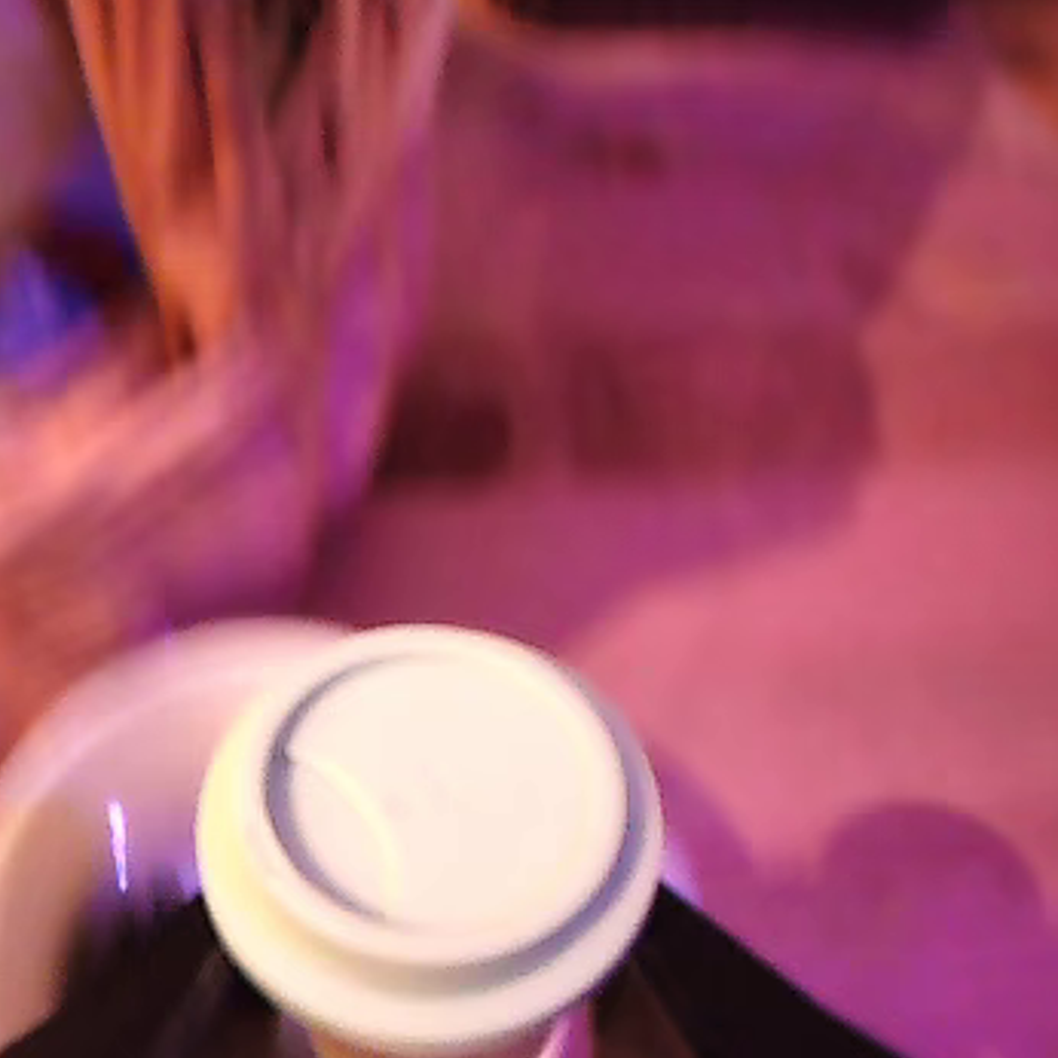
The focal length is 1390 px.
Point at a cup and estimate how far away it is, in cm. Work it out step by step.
Location: (426, 821)
Edge pixels: (275, 1002), (586, 691)
Apparent span = sqrt((586 - 275)**2 + (1002 - 691)**2) = 440 px
Real span ~ 3.1 cm
Distance = focal length * real span / apparent span = 1390 * 3.1 / 440 = 9.8 cm
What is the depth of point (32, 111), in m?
0.146
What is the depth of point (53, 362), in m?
0.179
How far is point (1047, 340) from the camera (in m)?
0.355
